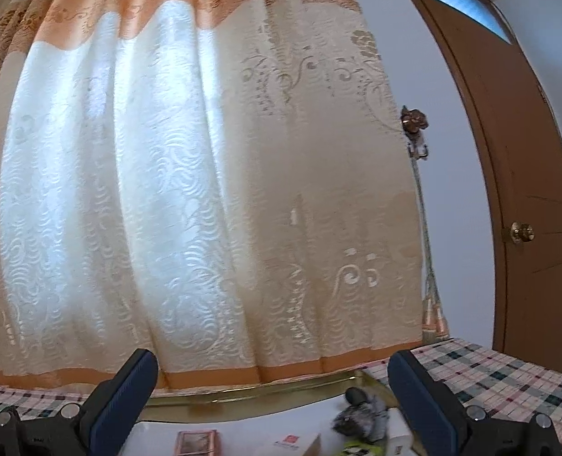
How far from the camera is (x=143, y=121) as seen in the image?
376 mm

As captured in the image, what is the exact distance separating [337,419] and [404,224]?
12.73 inches

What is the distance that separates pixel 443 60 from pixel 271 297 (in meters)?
0.845

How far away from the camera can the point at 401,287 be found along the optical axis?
43.5 cm

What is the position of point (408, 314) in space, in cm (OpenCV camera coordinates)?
(22.6, 14.4, 43.9)

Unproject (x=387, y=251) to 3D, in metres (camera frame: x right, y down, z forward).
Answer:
(0.171, 0.035, 0.429)

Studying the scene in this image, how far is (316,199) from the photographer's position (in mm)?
410

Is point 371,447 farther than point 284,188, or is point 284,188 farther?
point 284,188

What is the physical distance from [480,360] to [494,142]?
2.047 feet

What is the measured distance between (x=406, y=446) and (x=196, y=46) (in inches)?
24.40

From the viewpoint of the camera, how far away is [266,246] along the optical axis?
0.405 meters

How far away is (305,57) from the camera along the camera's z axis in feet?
1.356

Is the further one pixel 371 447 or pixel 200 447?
pixel 200 447

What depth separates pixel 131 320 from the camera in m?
0.351

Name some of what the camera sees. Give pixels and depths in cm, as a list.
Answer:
- copper case (198, 449): 19.1 cm

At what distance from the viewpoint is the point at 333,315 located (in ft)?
1.344

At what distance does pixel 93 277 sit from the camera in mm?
341

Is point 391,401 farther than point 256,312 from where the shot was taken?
No
